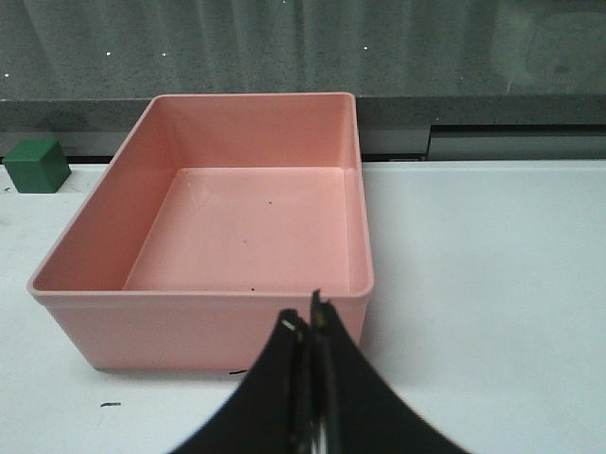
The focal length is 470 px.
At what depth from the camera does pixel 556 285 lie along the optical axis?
0.44 metres

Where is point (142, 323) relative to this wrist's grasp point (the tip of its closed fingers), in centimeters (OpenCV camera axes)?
(-11.5, 4.5, 21.7)

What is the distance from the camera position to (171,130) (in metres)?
0.58

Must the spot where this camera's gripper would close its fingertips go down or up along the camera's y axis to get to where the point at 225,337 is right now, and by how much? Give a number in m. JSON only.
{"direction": "down", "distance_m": 0.057}

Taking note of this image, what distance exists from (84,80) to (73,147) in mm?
89

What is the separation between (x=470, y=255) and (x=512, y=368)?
129 millimetres

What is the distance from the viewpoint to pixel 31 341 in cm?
41.0

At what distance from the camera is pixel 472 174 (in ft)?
1.92

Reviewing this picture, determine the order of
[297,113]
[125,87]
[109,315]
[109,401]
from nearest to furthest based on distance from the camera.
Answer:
[109,315]
[109,401]
[297,113]
[125,87]

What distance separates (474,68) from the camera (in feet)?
2.01

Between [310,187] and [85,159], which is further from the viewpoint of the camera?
[85,159]

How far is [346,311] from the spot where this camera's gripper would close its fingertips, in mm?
202

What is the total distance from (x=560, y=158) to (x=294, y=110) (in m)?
0.35

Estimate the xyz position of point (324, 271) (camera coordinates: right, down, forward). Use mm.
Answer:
(24, 55, 459)

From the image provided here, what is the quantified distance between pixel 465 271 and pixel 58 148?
0.50 m

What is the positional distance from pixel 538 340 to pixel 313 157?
1.067 feet

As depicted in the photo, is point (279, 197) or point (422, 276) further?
point (279, 197)

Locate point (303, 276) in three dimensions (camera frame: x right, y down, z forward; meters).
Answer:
(0.003, 0.059, 0.454)

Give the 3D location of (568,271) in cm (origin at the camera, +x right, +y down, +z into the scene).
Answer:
(25.8, 5.4, 45.1)

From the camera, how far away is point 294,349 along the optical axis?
9.1cm

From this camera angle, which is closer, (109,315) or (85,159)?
(109,315)

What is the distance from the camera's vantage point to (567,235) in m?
0.49

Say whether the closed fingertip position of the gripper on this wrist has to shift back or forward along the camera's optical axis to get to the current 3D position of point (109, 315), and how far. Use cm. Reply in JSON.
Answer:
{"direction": "forward", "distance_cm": 21.1}

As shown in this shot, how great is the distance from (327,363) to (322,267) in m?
0.38

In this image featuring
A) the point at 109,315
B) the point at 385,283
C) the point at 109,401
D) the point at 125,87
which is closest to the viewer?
the point at 109,315

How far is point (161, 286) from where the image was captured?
0.45 metres

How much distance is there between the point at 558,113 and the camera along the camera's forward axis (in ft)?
1.82
